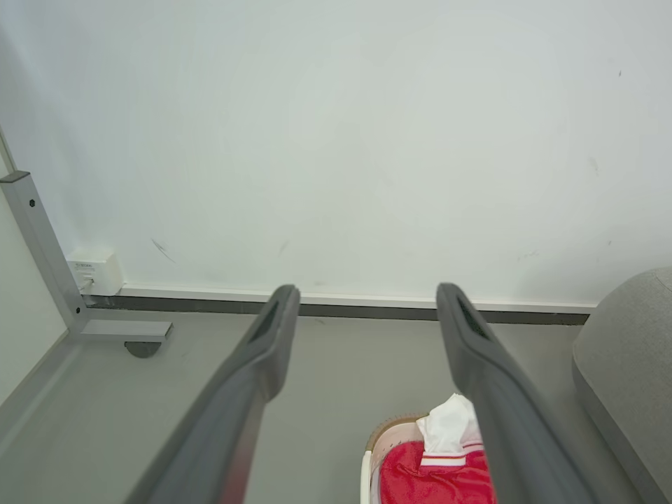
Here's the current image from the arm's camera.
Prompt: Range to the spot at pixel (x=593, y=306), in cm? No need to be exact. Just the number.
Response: 84

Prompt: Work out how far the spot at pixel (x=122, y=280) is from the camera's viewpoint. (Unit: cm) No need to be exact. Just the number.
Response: 82

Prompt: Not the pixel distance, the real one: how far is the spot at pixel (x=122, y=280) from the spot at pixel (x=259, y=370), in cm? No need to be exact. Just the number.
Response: 88

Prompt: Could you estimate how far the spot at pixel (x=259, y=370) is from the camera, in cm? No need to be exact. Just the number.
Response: 8

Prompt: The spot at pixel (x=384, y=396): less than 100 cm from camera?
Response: yes

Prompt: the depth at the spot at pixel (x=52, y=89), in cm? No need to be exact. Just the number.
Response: 62

